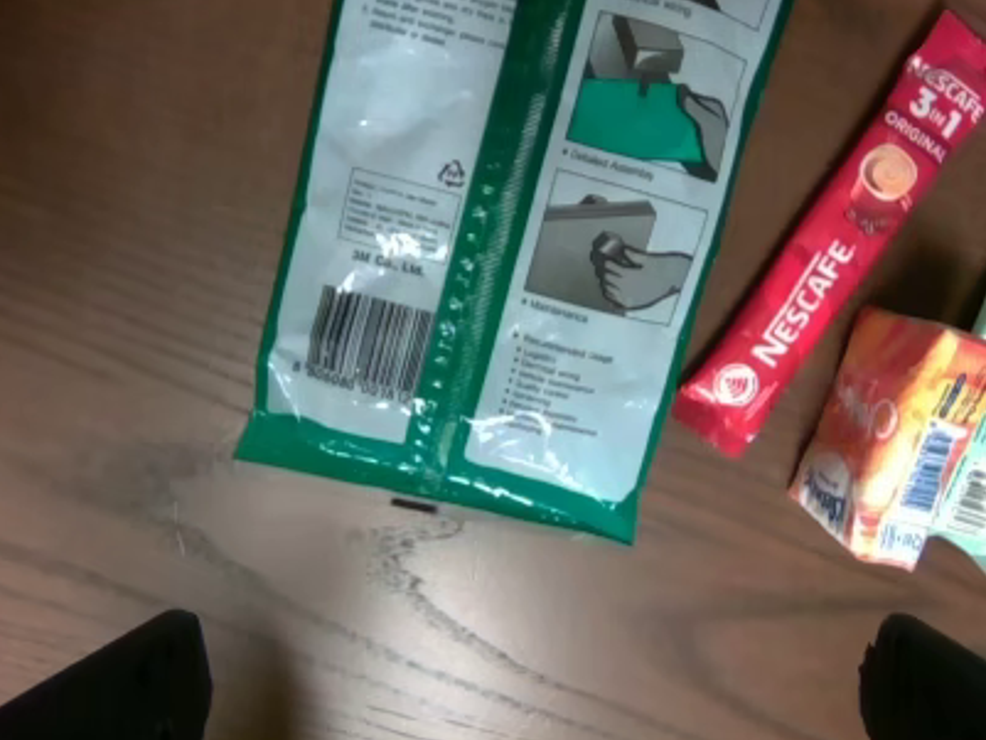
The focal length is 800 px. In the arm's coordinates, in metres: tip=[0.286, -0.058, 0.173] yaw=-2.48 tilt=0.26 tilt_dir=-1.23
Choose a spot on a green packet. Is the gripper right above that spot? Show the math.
Green packet: pixel (549, 57)
Where the gripper would land: (485, 370)
Gap right in the picture ≈ 0.020 m
Gap up in the picture ≈ 0.095 m
Picture right, in the arm's axes = (cos(yaw), sin(yaw)) = (cos(-2.48), sin(-2.48)) = (-0.789, -0.614)
Picture up, in the arm's axes = (-sin(yaw), cos(yaw)) = (0.614, -0.789)
Move = gap right · picture right + gap up · picture up = 0.020 · (-0.789, -0.614) + 0.095 · (0.614, -0.789) = (0.043, -0.087) m
Target = tip + move = (0.286, -0.058) + (0.043, -0.087) = (0.329, -0.145) m
Length of the move = √(0.043² + (-0.087)²) = 0.097 m
Lined up (within 0.02 m)? 0.097 ≥ 0.02, so no
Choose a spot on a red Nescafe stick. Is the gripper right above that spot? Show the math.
Red Nescafe stick: pixel (957, 74)
Where the gripper would land: (485, 370)
Gap right in the picture ≈ 0.150 m
Gap up in the picture ≈ 0.093 m
Picture right, in the arm's axes = (cos(yaw), sin(yaw)) = (cos(-2.48), sin(-2.48)) = (-0.789, -0.614)
Picture up, in the arm's axes = (-sin(yaw), cos(yaw)) = (0.614, -0.789)
Move = gap right · picture right + gap up · picture up = 0.150 · (-0.789, -0.614) + 0.093 · (0.614, -0.789) = (-0.061, -0.165) m
Target = tip + move = (0.286, -0.058) + (-0.061, -0.165) = (0.225, -0.223) m
Length of the move = √((-0.061)² + (-0.165)²) = 0.176 m
Lined up (within 0.02 m)? 0.176 ≥ 0.02, so no
